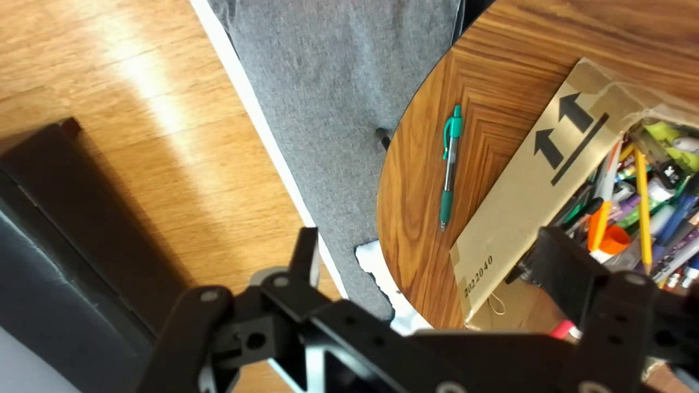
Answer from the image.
<question>Guess how far the dark bench at column 66, row 245 is from the lens. I need it in centimetres. Don't use digits.</question>
<answer>one hundred twenty-eight centimetres</answer>
<question>Depth reading at the point at column 448, row 198 in centimetres? Don't use digits.</question>
<answer>forty-one centimetres</answer>
<question>Figure out the depth difference between the point at column 252, row 265 and the closer point at column 459, row 167
I need it in centimetres. Don't use digits.</question>
<answer>one hundred forty-one centimetres</answer>
<question>Guess how far the point at column 220, row 180 is from the lens. I need it in centimetres. Don't use digits.</question>
<answer>one hundred fifty-five centimetres</answer>
<question>Tell me the distance between the camera and the point at column 466, row 22. I need it in centimetres. Don't use digits.</question>
<answer>seventy-two centimetres</answer>
